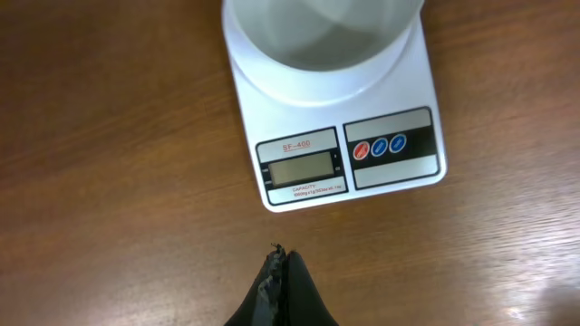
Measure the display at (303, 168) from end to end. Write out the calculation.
Physical size ~ 5.2 cm
Opposite edges: (270, 175), (332, 162)
Apparent size = sqrt((332 - 270)**2 + (175 - 162)**2) = 63 px
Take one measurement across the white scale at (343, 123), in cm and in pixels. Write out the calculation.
Physical size ~ 15.1 cm
Opposite edges: (241, 107), (431, 78)
Apparent size = sqrt((431 - 241)**2 + (107 - 78)**2) = 192 px
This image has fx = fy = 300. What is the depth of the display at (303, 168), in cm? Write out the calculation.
Distance = focal length * physical size / apparent size = 300 * 5.2 / 63 = 24.8 cm
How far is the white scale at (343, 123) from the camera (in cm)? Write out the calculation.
Distance = focal length * physical size / apparent size = 300 * 15.1 / 192 = 23.6 cm
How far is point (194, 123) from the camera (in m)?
0.277
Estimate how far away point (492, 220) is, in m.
0.242
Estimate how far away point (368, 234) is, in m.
0.257
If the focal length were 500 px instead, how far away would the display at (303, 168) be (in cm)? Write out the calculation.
Distance = focal length * physical size / apparent size = 500 * 5.2 / 63 = 41.3 cm
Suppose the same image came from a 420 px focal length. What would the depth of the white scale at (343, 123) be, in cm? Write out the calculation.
Distance = focal length * physical size / apparent size = 420 * 15.1 / 192 = 33.0 cm
